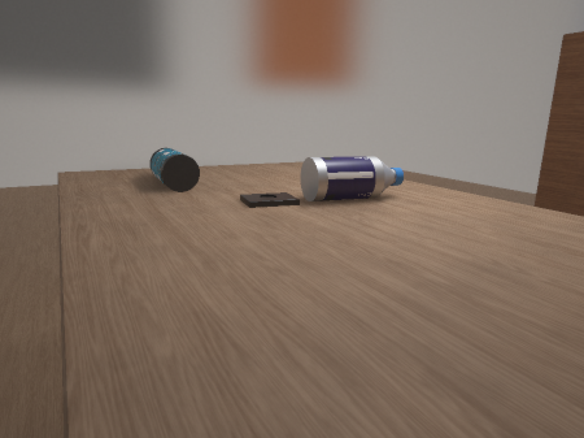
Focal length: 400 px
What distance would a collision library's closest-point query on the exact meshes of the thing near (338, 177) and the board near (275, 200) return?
2.4 cm.

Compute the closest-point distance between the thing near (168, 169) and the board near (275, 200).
9.8 cm.

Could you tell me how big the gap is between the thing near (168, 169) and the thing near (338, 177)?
16.9 cm.

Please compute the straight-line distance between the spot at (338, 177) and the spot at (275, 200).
9.8 cm.

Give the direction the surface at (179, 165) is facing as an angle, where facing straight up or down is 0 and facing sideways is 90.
90°.

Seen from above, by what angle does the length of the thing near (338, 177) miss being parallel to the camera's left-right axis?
22°.

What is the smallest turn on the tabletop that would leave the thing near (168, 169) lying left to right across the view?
62°.

